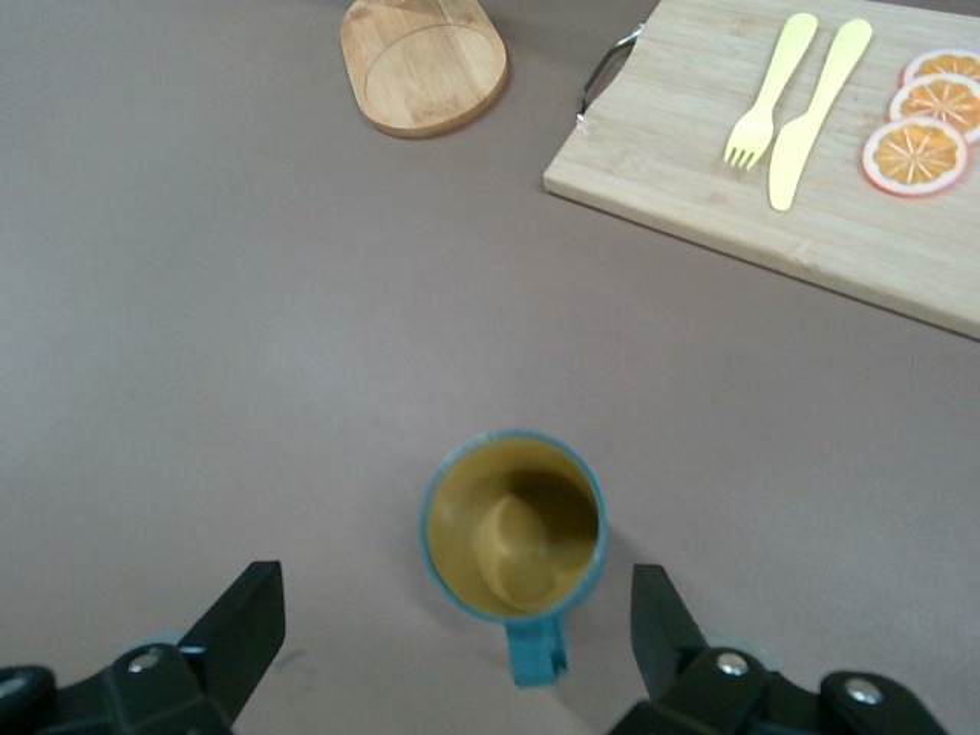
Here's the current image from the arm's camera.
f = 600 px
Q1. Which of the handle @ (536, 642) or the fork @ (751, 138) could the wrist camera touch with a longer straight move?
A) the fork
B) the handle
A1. A)

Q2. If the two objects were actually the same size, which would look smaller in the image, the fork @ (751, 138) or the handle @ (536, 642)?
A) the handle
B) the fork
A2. B)

